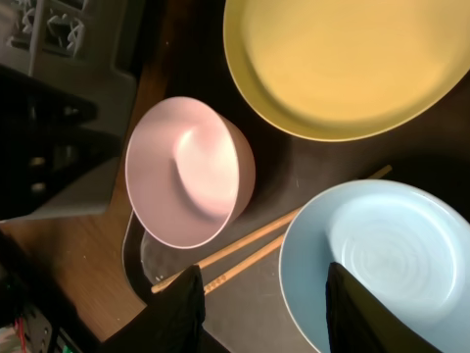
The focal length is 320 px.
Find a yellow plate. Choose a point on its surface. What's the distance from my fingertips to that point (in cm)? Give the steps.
Where the fingertips would meet: pixel (257, 291), depth ≈ 9.5 cm
Yellow plate: pixel (345, 65), depth ≈ 22.9 cm
Ahead = object depth − fingertip depth = 22.9 − 9.5 = 13.4 cm
Right of the fingertips ≈ 6.3 cm
Down from the fingertips ≈ -11.4 cm
Straight-line distance = √(ahead² + right² + down²) = √(13.4² + 6.3² + (-11.4)²) = 18.7 cm
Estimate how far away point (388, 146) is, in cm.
21.9
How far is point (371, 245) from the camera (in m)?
0.224
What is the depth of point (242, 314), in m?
0.284
